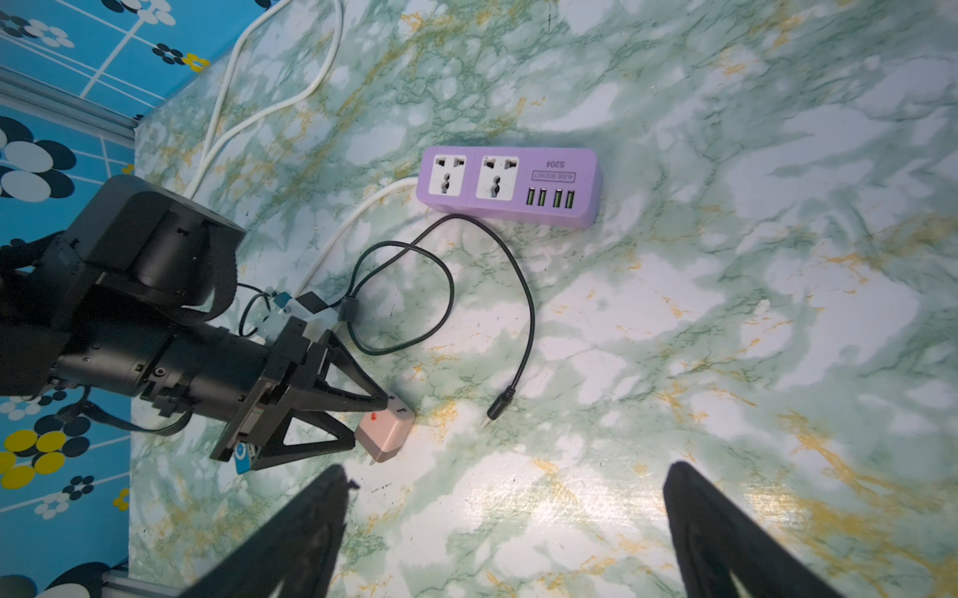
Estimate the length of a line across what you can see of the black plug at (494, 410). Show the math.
True size ≈ 4.2 cm
Endpoints: (482, 426), (513, 387)
Size in pixels = sqrt((513 - 482)^2 + (426 - 387)^2) = 50 px
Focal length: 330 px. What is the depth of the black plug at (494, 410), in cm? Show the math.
Depth = focal length * true size / size in pixels = 330 * 4.2 / 50 = 27.7 cm
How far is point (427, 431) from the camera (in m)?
0.307
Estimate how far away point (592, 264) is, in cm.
26.1
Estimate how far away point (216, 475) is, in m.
0.425
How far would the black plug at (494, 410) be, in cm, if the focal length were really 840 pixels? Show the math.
Depth = focal length * true size / size in pixels = 840 * 4.2 / 50 = 70.6 cm
